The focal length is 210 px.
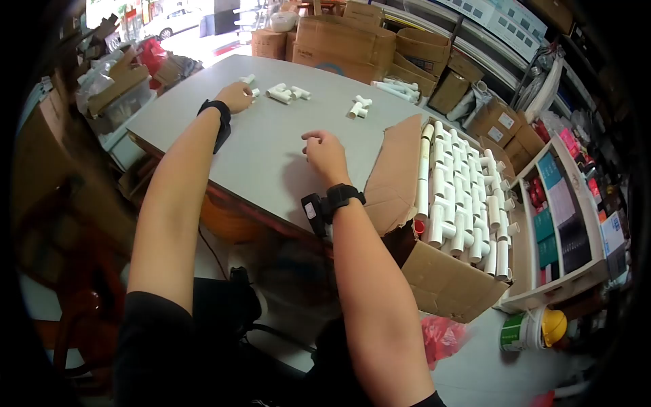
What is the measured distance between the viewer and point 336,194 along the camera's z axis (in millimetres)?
295

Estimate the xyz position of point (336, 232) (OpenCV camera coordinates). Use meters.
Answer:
(0.013, 0.039, 0.285)

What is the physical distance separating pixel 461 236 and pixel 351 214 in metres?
0.193

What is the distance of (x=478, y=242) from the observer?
29.1 centimetres

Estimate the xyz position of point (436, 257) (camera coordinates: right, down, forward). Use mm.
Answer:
(162, 79, 272)

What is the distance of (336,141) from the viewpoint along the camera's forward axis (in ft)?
1.174

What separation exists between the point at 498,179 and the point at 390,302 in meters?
0.422

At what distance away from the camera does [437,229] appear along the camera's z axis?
0.294 metres

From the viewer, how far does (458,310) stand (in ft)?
0.970

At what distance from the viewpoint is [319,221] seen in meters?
0.319

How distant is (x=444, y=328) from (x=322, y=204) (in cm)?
93.2

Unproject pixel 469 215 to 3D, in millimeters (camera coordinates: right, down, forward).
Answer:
(264, 22, 319)

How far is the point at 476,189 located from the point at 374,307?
34.3cm

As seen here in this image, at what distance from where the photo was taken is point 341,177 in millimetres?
310

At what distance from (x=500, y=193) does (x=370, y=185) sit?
31.5 centimetres

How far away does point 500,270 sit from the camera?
0.256 metres

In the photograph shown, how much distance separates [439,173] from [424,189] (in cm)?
7.3

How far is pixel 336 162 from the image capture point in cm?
33.0
